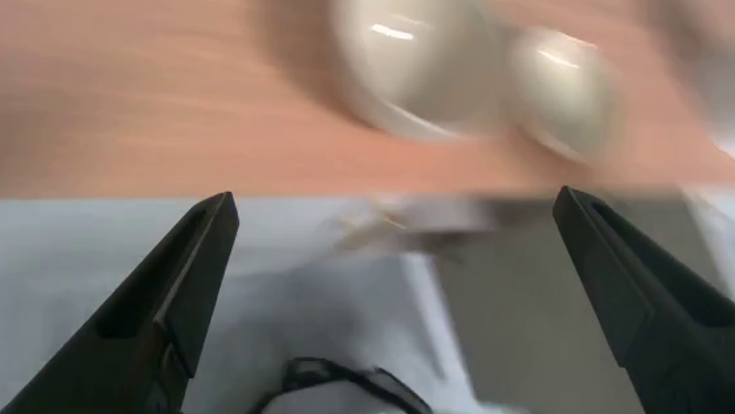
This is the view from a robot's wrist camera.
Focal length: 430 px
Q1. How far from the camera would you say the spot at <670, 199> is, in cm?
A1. Approximately 58.3cm.

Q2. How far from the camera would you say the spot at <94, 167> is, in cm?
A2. Approximately 22.7cm.

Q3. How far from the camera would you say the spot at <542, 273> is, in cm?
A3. Approximately 79.1cm.

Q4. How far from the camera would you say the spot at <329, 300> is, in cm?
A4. Approximately 108.9cm.

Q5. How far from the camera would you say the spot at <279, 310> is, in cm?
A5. Approximately 103.2cm.

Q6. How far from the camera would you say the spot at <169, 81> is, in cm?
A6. Approximately 26.1cm.

